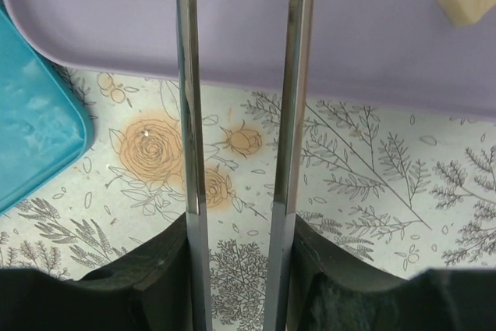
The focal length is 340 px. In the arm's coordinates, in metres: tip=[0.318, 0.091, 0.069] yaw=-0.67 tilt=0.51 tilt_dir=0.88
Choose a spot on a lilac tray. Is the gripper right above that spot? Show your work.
Lilac tray: pixel (486, 70)
Where the gripper would land: (240, 162)
Error right in the picture ~ 0.138 m
Error up in the picture ~ 0.054 m
Picture right, in the arm's axes = (cos(yaw), sin(yaw)) = (cos(-0.67), sin(-0.67)) = (0.784, -0.621)
Picture up, in the arm's axes = (-sin(yaw), cos(yaw)) = (0.621, 0.784)
Move = error right * picture right + error up * picture up = 0.138 * (0.784, -0.621) + 0.054 * (0.621, 0.784) = (0.142, -0.043) m
Target = tip + move = (0.318, 0.091) + (0.142, -0.043) = (0.460, 0.048) m
Length of the move = sqrt(0.142**2 + (-0.043)**2) = 0.148 m
Lined up (within 0.02 m)? 0.148 >= 0.02, so no
